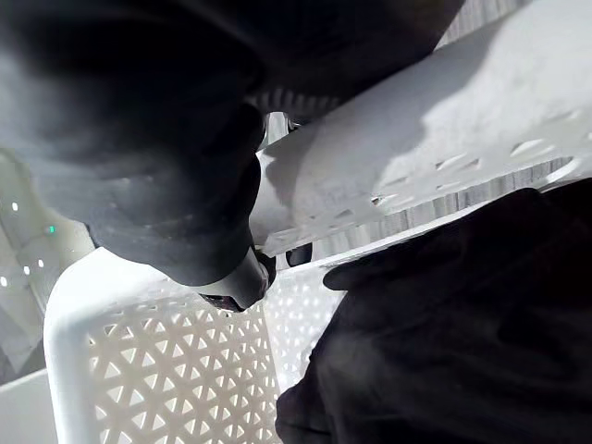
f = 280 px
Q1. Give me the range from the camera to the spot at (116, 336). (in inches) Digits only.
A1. 6

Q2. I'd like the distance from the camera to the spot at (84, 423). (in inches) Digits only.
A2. 6

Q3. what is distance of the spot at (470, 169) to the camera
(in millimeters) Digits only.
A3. 98

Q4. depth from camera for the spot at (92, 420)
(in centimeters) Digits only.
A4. 15

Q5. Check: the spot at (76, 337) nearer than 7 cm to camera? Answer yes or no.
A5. no

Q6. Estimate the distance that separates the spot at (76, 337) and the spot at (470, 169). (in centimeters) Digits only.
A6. 20

